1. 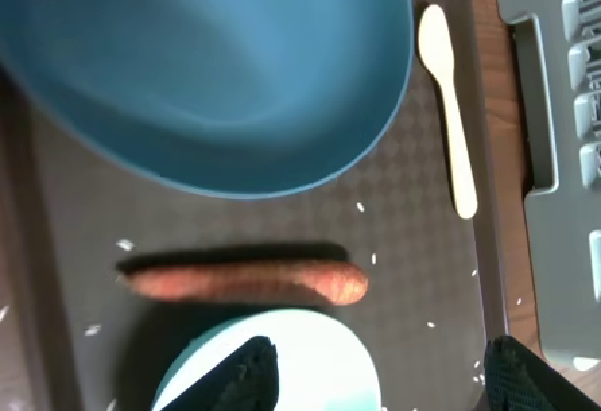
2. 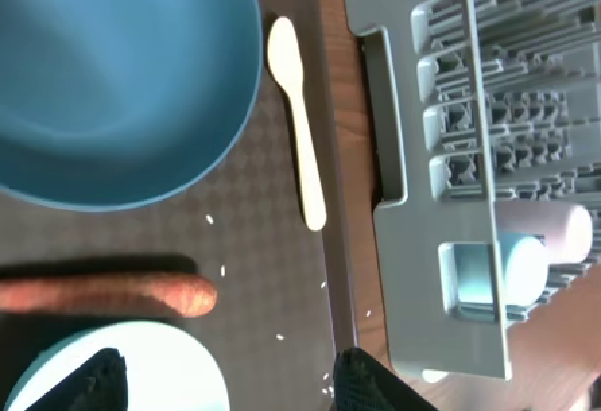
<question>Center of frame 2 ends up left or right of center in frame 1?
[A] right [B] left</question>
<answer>[A]</answer>
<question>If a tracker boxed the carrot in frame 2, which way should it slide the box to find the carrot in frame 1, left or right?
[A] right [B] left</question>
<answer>[A]</answer>
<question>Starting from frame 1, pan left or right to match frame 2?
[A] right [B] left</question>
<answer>[A]</answer>
